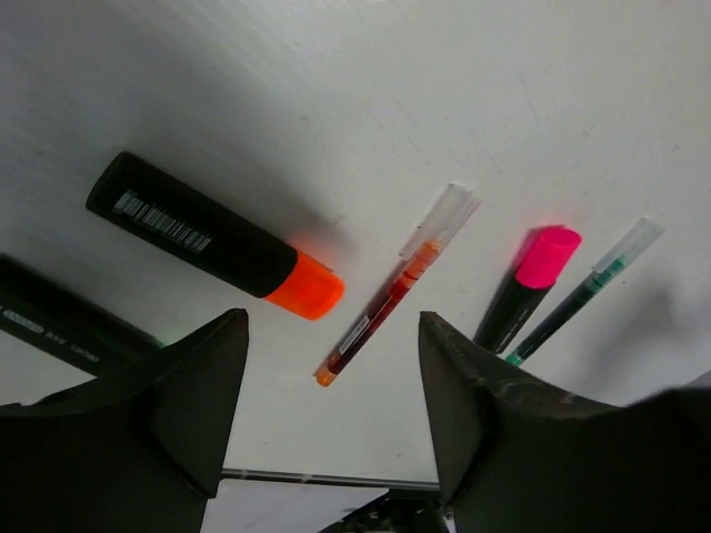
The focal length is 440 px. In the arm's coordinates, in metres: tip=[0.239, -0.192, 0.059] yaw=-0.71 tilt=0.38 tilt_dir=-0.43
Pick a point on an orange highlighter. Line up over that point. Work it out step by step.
Orange highlighter: at (211, 235)
Going straight down, the gripper lands at: (297, 243)
Offset right in the image ≈ -0.031 m
Offset up in the image ≈ 0.018 m
Image right, in the arm's axes = (cos(yaw), sin(yaw)) = (cos(-0.71), sin(-0.71)) = (0.758, -0.652)
Image up, in the arm's axes = (-sin(yaw), cos(yaw)) = (0.652, 0.758)
Move = offset right * image right + offset up * image up = -0.031 * (0.758, -0.652) + 0.018 * (0.652, 0.758) = (-0.012, 0.034) m
New position = tip + move = (0.239, -0.192) + (-0.012, 0.034) = (0.227, -0.158) m
Length of the move = sqrt((-0.012)^2 + 0.034^2) = 0.036 m
Lined up before moving (within 0.02 m)? 0.036 >= 0.02, so no
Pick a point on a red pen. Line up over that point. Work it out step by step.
Red pen: at (396, 287)
Going straight down, the gripper lands at: (297, 243)
Offset right in the image ≈ 0.047 m
Offset up in the image ≈ -0.044 m
Image right, in the arm's axes = (cos(yaw), sin(yaw)) = (cos(-0.71), sin(-0.71)) = (0.758, -0.652)
Image up, in the arm's axes = (-sin(yaw), cos(yaw)) = (0.652, 0.758)
Move = offset right * image right + offset up * image up = 0.047 * (0.758, -0.652) + (-0.044) * (0.652, 0.758) = (0.007, -0.064) m
New position = tip + move = (0.239, -0.192) + (0.007, -0.064) = (0.246, -0.256) m
Length of the move = sqrt(0.007^2 + (-0.064)^2) = 0.064 m
Lined up before moving (within 0.02 m)? 0.064 >= 0.02, so no
